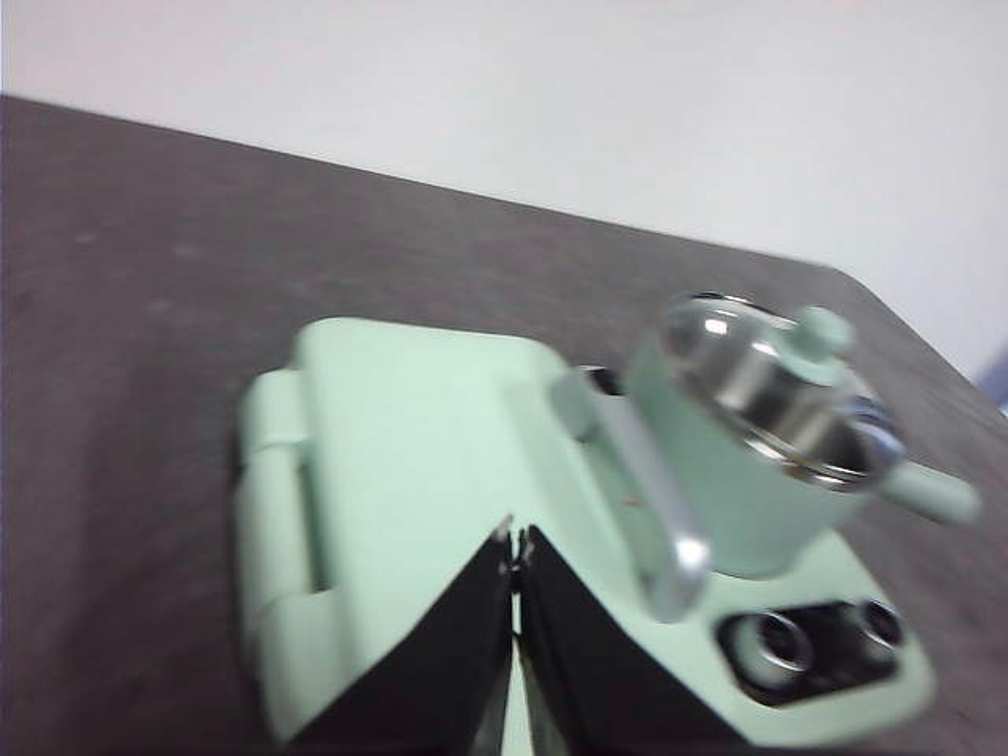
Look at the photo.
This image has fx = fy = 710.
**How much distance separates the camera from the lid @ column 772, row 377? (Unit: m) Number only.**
0.404

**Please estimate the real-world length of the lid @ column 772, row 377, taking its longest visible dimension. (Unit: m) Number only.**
0.147

